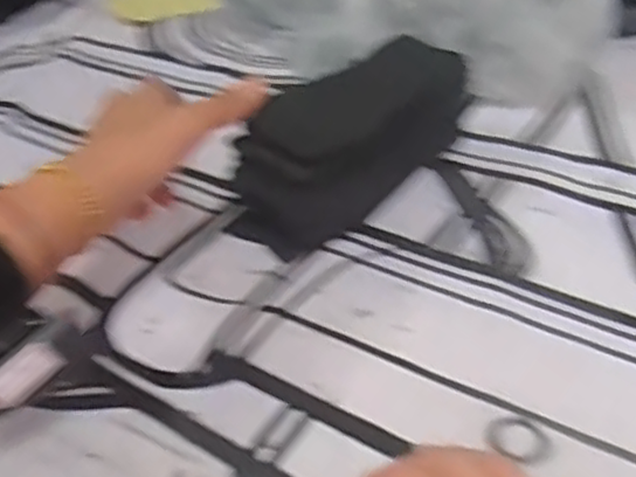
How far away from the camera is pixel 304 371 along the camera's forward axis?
1.458 feet

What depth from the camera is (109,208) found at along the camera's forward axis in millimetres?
429

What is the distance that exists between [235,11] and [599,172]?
0.43m

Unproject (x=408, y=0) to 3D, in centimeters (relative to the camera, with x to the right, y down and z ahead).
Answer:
(7.6, -19.9, 65.3)

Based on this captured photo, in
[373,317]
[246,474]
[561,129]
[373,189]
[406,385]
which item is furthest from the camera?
[561,129]

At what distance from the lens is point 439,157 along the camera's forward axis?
1.979 feet

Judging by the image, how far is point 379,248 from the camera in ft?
1.75

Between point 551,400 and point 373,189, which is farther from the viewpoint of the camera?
point 373,189

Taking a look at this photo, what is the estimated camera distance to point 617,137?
0.61 metres

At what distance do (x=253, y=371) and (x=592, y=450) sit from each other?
0.19 meters

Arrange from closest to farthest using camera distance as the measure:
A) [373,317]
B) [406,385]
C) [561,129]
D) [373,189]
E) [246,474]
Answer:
1. [246,474]
2. [406,385]
3. [373,317]
4. [373,189]
5. [561,129]

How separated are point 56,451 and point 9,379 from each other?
5.7cm

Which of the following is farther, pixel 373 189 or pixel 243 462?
pixel 373 189

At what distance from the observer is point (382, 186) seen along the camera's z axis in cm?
55.7

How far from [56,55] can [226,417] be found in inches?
23.89

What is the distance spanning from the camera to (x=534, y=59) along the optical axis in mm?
669

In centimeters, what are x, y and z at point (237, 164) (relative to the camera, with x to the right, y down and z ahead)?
(-5.5, -5.1, 53.7)

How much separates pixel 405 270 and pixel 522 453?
0.15 meters

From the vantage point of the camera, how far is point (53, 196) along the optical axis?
0.40m

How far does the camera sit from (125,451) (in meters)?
0.41

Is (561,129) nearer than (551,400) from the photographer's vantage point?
No

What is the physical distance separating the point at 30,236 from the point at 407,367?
0.713 feet

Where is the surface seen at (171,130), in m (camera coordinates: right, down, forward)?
(-0.083, -0.061, 0.442)
